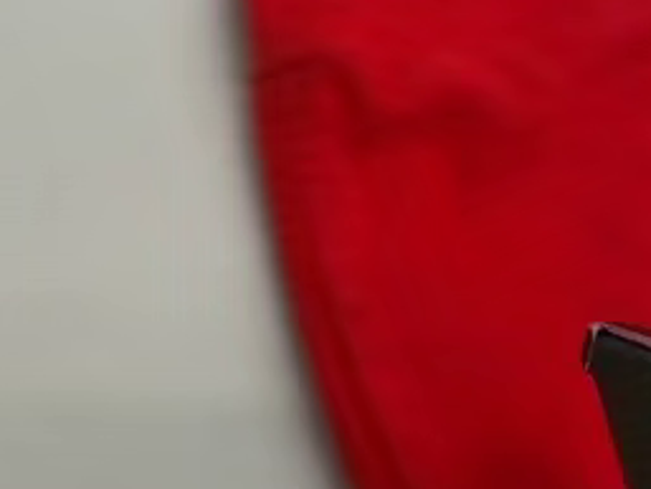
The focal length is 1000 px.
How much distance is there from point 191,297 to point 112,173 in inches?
0.79

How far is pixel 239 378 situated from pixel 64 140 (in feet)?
0.129

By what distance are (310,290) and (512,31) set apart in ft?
0.172

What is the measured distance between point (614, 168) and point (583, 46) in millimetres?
21

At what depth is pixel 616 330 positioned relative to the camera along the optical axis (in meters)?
0.101

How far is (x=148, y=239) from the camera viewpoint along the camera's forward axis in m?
0.120

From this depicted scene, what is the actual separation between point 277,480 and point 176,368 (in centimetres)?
1.7

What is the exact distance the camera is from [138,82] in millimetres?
133

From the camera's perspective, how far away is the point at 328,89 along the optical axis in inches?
5.14

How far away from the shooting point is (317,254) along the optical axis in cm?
12.0

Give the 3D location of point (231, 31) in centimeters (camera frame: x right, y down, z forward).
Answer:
(-1.3, -2.9, 13.9)

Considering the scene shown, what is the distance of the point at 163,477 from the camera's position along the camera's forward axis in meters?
0.106

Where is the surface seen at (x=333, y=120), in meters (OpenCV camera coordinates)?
(0.001, -0.016, 0.129)

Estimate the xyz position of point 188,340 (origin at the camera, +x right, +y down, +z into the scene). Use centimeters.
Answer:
(-1.6, 1.1, 11.4)

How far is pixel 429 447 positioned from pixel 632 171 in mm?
50

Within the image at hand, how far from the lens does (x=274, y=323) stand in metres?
0.118

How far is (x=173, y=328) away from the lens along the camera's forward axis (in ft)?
0.377

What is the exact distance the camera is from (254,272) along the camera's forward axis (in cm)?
12.0
